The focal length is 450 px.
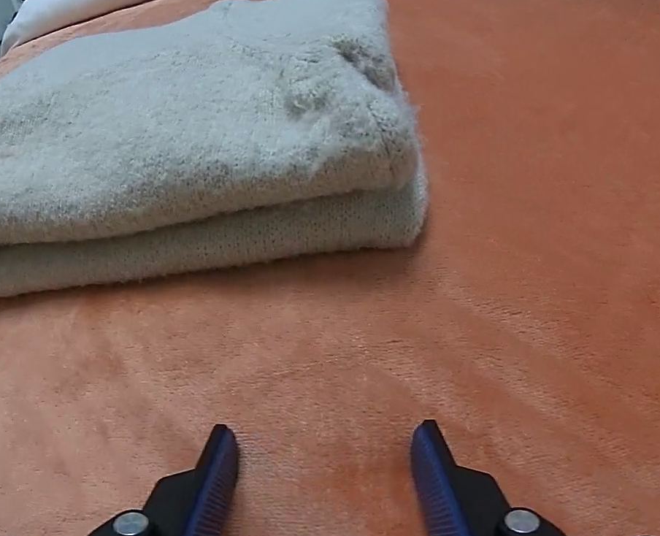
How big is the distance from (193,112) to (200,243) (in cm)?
5.1

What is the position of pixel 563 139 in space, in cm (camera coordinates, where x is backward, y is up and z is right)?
(-23.0, 7.7, 13.4)

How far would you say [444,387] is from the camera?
0.439 feet

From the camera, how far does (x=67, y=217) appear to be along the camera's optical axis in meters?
0.150

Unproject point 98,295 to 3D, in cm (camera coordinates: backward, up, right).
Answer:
(-17.1, -0.9, -9.6)

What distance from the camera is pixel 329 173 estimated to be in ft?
0.488

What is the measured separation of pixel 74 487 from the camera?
0.116 m

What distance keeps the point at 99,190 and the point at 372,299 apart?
0.107 m

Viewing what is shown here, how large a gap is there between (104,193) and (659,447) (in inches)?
8.25

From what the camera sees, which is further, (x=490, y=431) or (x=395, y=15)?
(x=395, y=15)

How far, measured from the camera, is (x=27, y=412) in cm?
13.5

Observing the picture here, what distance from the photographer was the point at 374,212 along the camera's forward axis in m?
0.167

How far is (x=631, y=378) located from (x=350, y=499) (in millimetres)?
103

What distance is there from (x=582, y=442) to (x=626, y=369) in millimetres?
35

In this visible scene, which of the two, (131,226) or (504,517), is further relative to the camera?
(131,226)

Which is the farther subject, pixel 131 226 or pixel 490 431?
pixel 131 226

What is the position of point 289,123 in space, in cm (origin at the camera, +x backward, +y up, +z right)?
(-15.3, 5.1, -1.4)

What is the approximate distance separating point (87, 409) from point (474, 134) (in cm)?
22.5

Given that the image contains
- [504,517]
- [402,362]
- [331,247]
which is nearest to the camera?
[504,517]

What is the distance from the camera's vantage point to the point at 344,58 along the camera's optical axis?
6.59 inches

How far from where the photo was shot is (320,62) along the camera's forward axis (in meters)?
0.164

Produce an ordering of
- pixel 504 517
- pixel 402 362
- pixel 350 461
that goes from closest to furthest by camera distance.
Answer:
pixel 504 517 < pixel 350 461 < pixel 402 362

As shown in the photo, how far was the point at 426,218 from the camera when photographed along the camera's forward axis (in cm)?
18.8
